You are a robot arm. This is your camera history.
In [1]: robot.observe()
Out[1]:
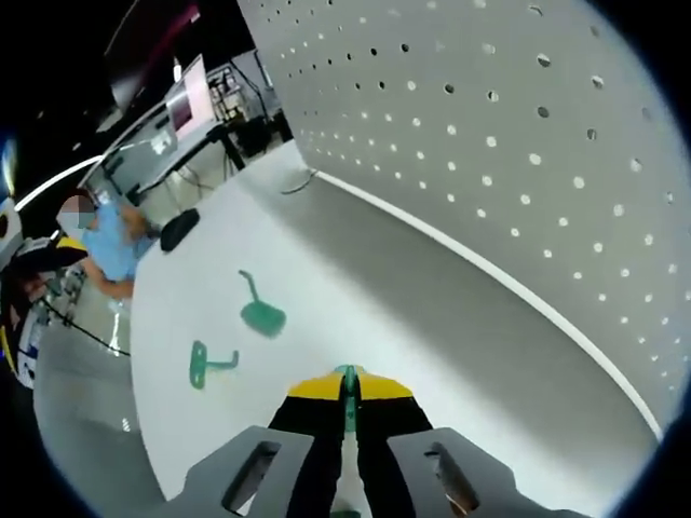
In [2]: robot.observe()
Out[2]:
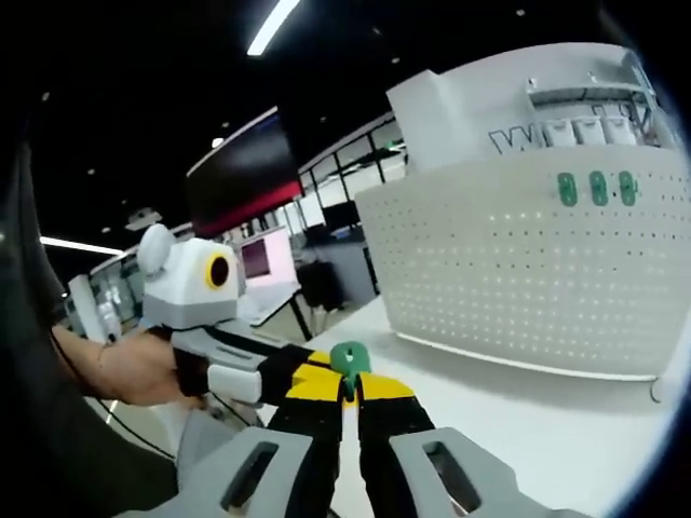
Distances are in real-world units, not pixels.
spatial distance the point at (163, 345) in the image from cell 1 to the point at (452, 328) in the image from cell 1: 300 mm.
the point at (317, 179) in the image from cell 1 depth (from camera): 302 mm.
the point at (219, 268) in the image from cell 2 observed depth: 152 mm.
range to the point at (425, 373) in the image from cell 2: 409 mm.
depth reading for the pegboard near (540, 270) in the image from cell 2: 252 mm.
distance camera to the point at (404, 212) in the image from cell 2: 417 mm.
